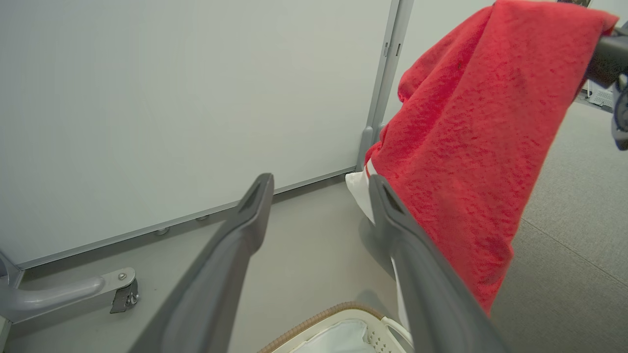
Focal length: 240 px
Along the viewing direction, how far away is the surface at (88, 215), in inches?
About 19.4 inches.

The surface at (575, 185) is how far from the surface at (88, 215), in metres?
Straight line: 0.957 metres.

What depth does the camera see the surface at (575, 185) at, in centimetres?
About 39.6 centimetres from the camera.

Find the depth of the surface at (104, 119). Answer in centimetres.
It's roughly 42.5 centimetres from the lens.

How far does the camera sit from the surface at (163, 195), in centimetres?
56.3 centimetres, roughly.

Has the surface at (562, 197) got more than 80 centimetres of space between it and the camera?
no

